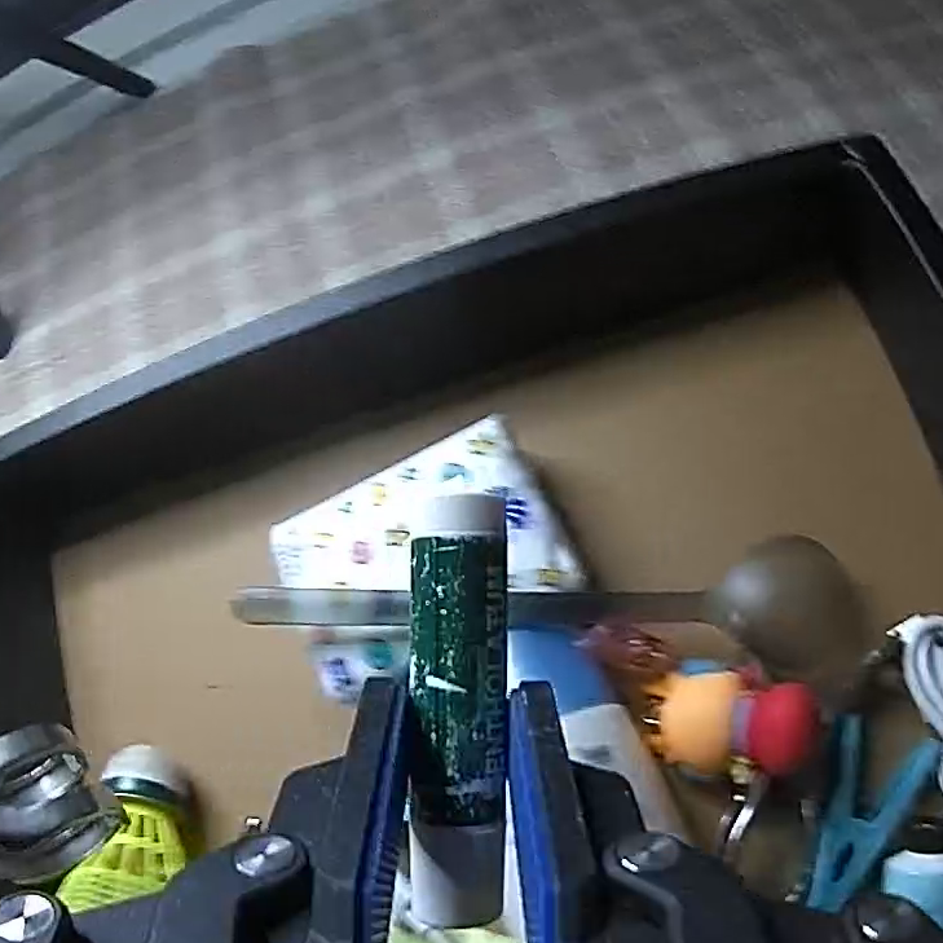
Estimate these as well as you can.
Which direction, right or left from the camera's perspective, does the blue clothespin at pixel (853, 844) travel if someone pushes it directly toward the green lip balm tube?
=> Left
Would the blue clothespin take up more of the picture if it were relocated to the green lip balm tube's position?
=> Yes
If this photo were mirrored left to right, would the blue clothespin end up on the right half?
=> No
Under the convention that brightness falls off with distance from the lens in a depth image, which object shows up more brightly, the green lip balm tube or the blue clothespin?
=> The green lip balm tube
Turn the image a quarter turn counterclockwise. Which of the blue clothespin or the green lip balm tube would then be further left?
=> The green lip balm tube
